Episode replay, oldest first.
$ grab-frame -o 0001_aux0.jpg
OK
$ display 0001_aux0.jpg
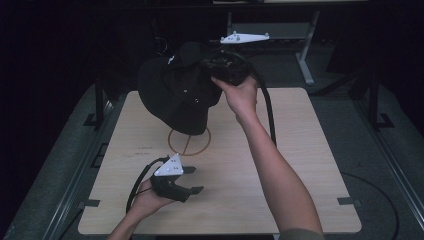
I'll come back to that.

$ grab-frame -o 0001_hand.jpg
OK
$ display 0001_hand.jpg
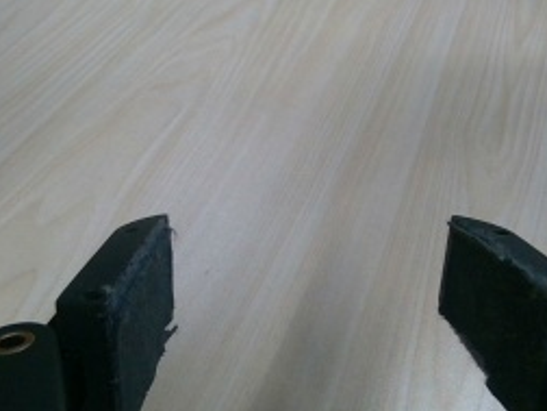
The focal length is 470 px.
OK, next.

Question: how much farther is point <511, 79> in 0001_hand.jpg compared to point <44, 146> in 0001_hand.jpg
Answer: approximately 4.5 cm

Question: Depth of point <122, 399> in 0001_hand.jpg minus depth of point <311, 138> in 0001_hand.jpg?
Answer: approximately -17.2 cm

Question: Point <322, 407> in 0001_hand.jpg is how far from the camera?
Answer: approximately 16.5 cm

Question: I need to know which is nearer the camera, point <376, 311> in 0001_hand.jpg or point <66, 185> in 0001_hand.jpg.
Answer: point <376, 311> in 0001_hand.jpg

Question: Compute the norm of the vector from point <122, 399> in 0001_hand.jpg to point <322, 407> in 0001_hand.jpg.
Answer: approximately 10.9 cm

